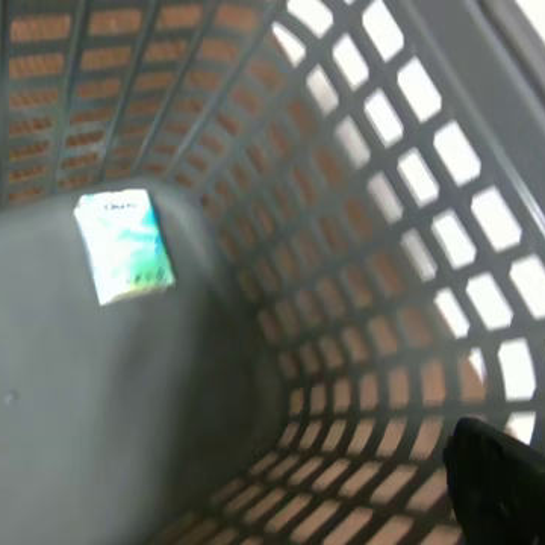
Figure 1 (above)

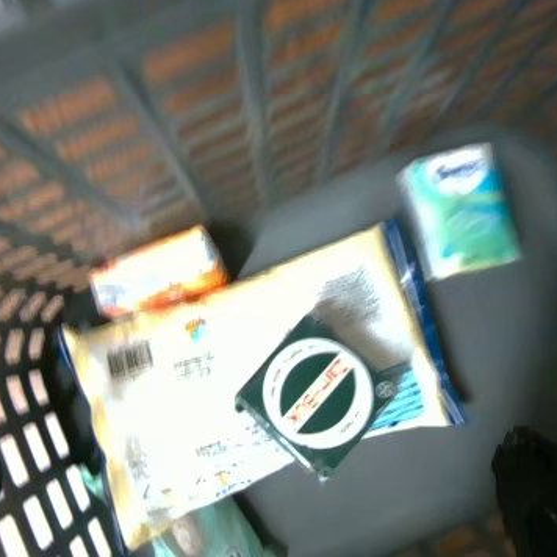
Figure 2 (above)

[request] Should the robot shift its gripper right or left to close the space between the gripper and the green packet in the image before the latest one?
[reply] left
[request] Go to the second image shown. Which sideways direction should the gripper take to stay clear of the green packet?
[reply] left
